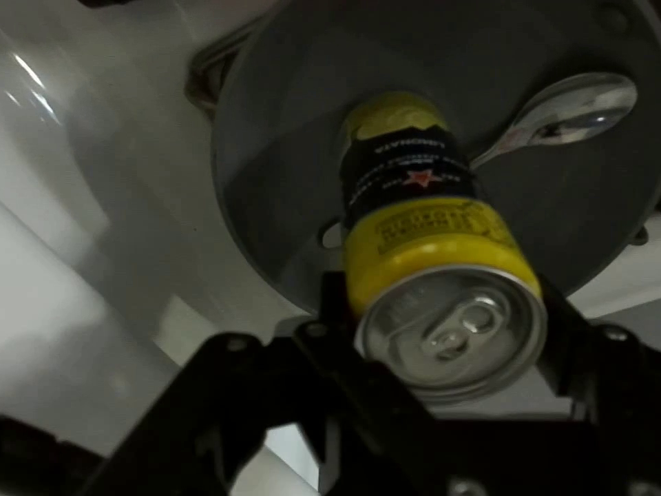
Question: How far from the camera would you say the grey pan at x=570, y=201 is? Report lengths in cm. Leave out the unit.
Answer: 26.5

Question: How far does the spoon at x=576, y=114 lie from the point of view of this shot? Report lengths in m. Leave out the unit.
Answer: 0.235

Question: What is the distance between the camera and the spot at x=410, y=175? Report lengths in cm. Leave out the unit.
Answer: 16.4

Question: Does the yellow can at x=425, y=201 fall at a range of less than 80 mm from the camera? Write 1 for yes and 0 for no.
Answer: 0

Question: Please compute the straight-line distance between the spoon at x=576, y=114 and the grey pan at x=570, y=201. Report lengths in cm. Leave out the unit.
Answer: 5.0

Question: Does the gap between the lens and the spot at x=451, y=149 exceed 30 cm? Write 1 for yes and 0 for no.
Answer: 0

